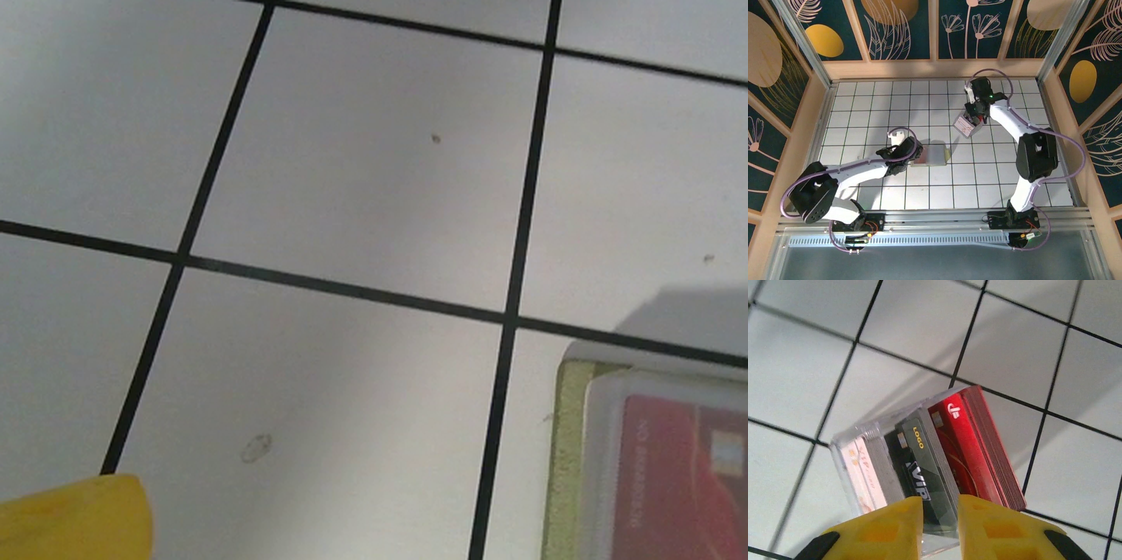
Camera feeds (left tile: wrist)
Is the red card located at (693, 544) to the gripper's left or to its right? Right.
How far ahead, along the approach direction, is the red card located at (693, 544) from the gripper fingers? About 1.5 in along the axis.
